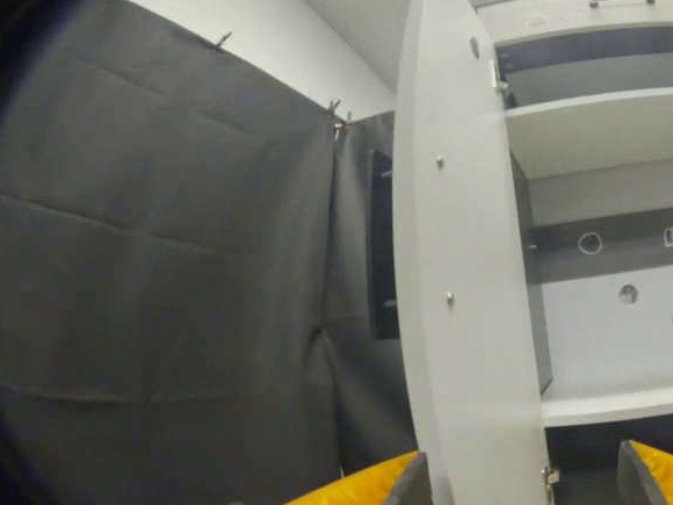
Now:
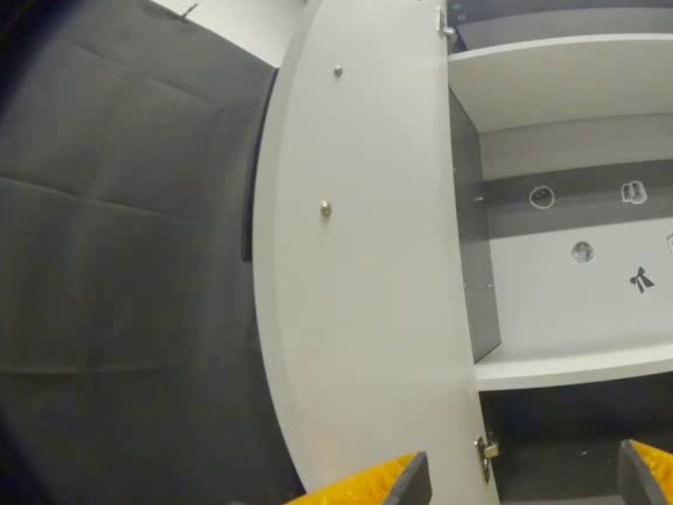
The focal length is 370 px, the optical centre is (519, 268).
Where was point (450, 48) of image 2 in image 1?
[506, 103]
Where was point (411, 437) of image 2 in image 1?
[505, 469]
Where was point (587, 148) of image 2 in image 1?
[633, 194]
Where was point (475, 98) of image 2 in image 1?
[526, 148]
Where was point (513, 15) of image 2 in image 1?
[557, 63]
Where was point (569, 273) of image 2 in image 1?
[616, 315]
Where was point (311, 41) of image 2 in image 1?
[417, 132]
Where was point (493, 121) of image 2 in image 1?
[542, 169]
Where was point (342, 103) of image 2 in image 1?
[446, 190]
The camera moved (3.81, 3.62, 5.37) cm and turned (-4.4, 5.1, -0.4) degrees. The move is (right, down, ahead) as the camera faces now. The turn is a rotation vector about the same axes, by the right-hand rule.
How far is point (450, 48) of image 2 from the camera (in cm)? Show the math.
Same point in image 1: (506, 103)
Lens distortion: too large to triangulate
Depth ≈ 49.5 cm
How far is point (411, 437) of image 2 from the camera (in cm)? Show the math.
Same point in image 1: (505, 469)
Lens distortion: too large to triangulate
Depth ≈ 23.0 cm
